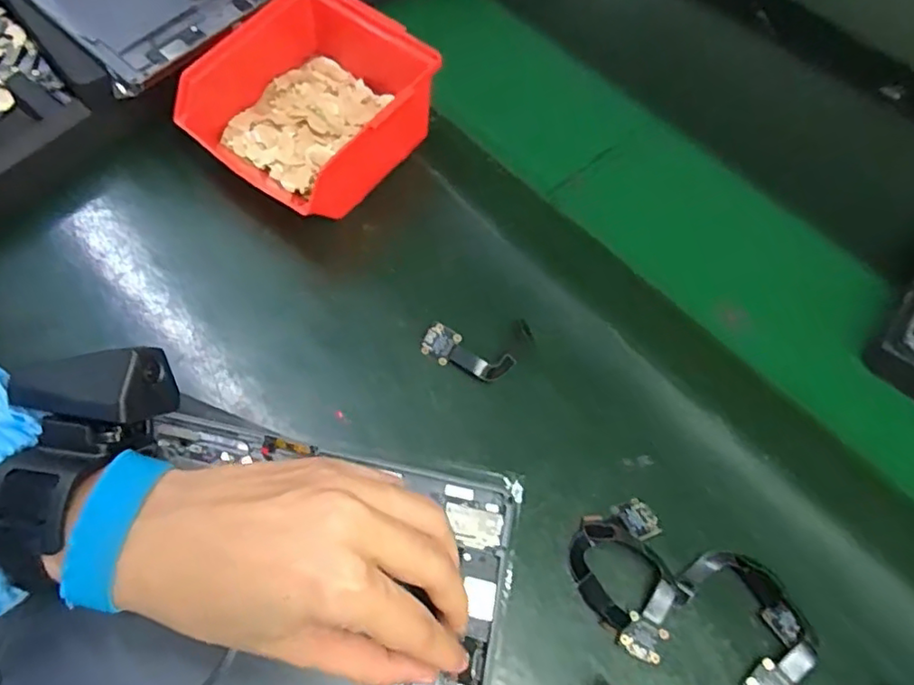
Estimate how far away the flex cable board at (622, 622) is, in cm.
30.7
